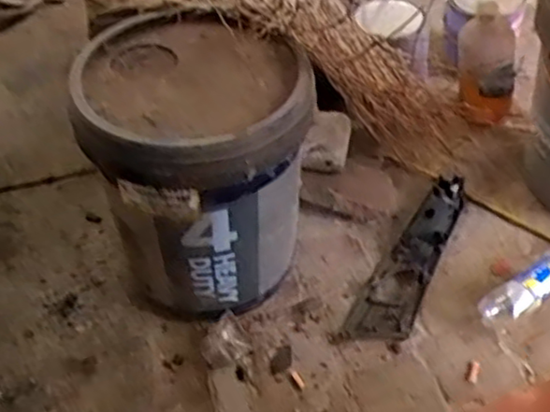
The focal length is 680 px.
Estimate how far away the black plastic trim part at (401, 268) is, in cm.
106.9
